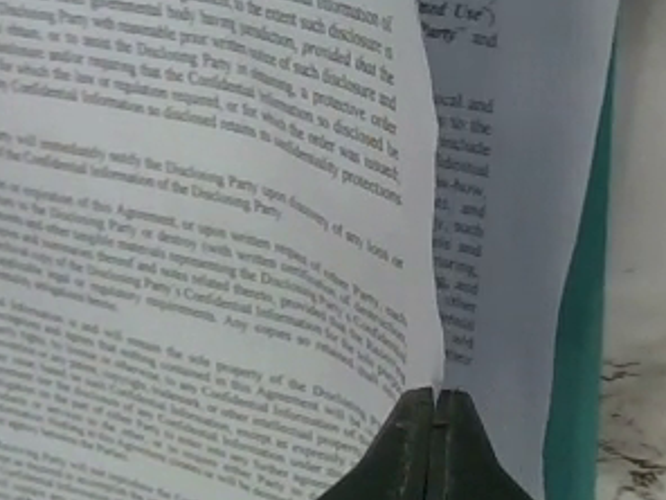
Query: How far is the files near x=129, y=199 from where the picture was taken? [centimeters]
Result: 21.6 centimeters
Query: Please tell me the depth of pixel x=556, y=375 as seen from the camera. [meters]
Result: 0.187 meters
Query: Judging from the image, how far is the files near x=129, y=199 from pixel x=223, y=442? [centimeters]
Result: 6.3 centimeters
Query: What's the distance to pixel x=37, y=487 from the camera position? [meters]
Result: 0.258 meters
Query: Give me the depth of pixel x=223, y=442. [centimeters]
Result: 22.4 centimeters
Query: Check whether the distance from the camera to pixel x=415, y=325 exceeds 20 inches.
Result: No
